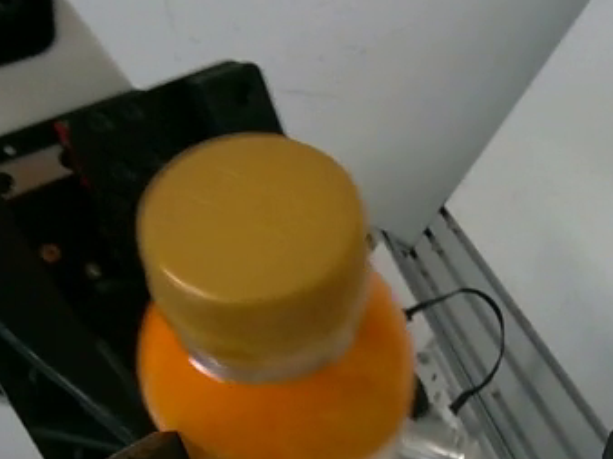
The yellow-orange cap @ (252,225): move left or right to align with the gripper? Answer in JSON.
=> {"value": "right"}
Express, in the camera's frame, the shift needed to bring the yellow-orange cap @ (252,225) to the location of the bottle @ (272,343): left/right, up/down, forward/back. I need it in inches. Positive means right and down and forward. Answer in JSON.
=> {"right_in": 0.1, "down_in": 0.7, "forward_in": 0.1}
